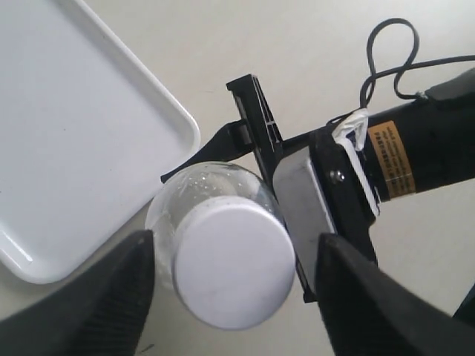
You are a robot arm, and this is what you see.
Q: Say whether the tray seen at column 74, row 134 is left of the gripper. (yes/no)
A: yes
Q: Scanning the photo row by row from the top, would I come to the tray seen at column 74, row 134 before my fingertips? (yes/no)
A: yes
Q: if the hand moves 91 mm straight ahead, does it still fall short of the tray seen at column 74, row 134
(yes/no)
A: yes
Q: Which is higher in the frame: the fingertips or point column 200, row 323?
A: the fingertips
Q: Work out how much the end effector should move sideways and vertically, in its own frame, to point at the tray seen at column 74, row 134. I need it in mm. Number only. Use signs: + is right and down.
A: (-146, 21)
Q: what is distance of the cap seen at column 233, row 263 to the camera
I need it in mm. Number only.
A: 117
